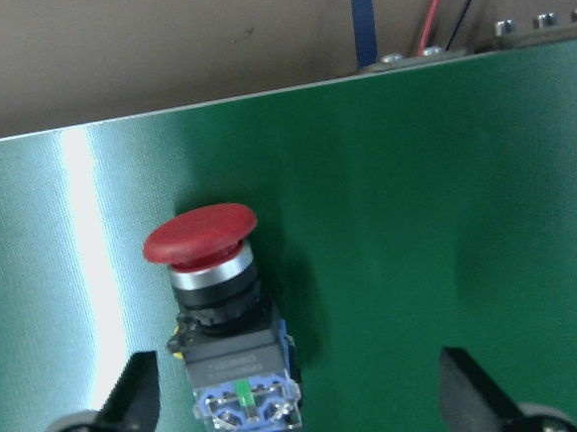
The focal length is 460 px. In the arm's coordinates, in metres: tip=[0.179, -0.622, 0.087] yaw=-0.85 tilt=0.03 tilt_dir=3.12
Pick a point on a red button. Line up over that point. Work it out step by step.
Red button: at (201, 238)
Spot straight below the gripper: (295, 360)
Error right in the image ≈ -0.029 m
Error up in the image ≈ 0.046 m
Image right, in the arm's axes = (cos(yaw), sin(yaw)) = (cos(-0.85), sin(-0.85)) = (0.660, -0.751)
Image up, in the arm's axes = (-sin(yaw), cos(yaw)) = (0.751, 0.660)
Move = error right × image right + error up × image up = -0.029 × (0.660, -0.751) + 0.046 × (0.751, 0.660) = (0.015, 0.052) m
Target = tip + move = (0.179, -0.622) + (0.015, 0.052) = (0.194, -0.570) m
Distance to move = √(0.015² + 0.052²) = 0.054 m
Lined up before the move (within 0.02 m)? 0.054 ≥ 0.02, so no
